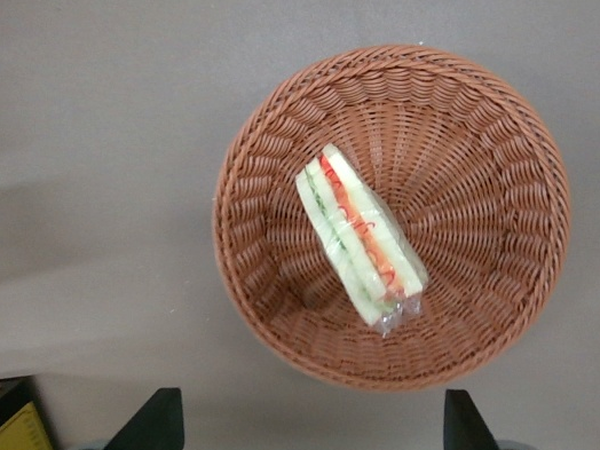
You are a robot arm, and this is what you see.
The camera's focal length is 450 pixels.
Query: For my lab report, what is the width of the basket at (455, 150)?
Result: 28.6 cm
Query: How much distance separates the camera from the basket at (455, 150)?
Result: 38.2 cm
